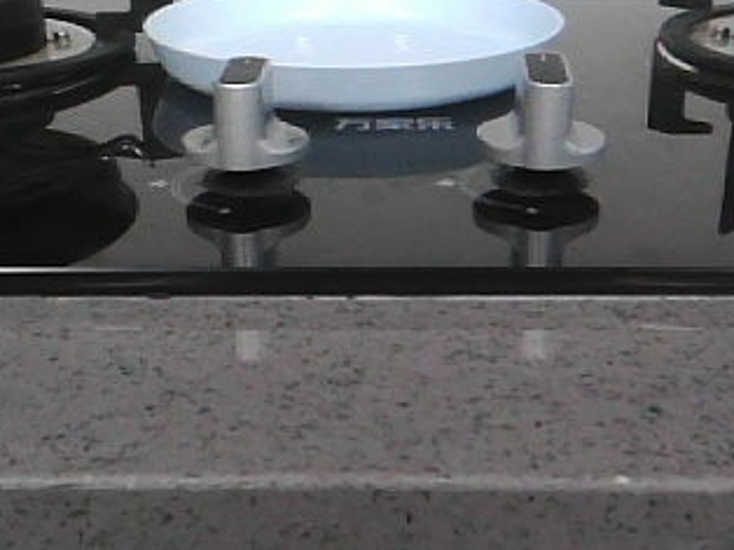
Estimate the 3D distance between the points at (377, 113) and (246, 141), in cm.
10.0
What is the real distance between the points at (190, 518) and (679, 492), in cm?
10.0
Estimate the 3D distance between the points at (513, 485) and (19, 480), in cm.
10.1
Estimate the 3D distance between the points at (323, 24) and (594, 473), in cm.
40.2
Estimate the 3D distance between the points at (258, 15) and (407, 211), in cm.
29.9
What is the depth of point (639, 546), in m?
0.239
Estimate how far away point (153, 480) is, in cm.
23.6
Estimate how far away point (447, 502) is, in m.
0.235
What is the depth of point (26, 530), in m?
0.239
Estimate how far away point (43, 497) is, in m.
0.236
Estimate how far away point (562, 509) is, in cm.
23.5
